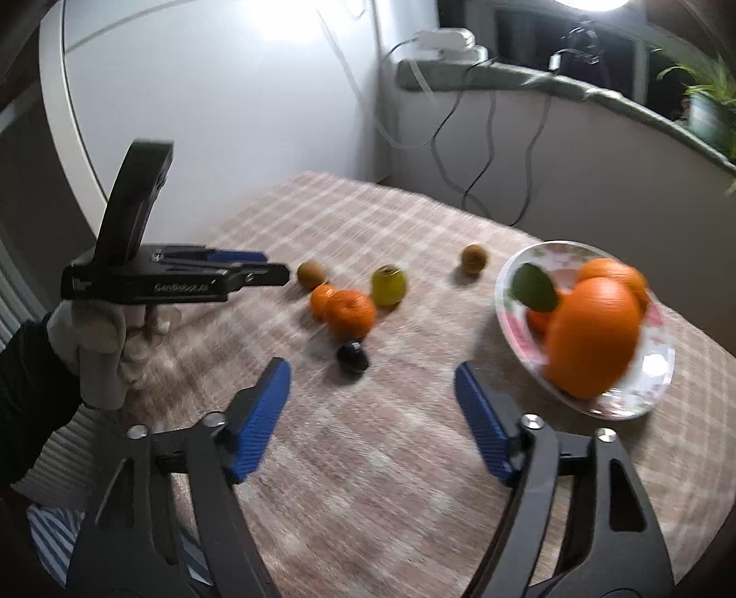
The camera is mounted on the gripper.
* **the dark plum - width:** 2 cm
* **depth to the dark plum:** 19 cm
